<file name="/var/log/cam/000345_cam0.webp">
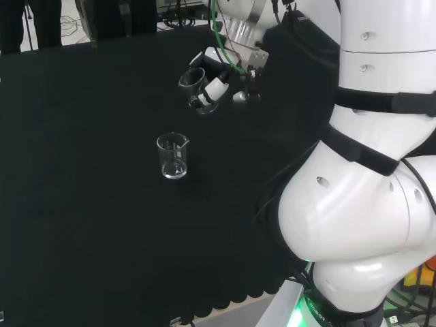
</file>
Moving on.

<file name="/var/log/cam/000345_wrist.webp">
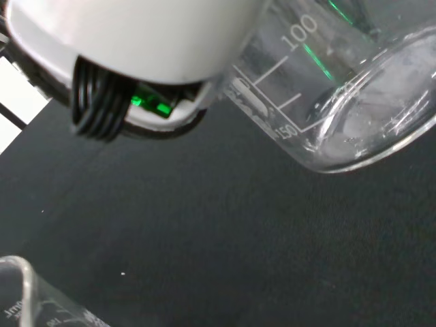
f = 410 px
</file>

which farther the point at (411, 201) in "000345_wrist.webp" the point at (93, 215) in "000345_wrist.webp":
The point at (93, 215) in "000345_wrist.webp".
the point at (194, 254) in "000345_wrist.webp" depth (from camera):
0.27 metres.
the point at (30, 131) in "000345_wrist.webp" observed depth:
0.59 metres.
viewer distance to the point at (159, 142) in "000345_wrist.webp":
0.39 metres.
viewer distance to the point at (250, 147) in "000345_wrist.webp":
0.32 metres.
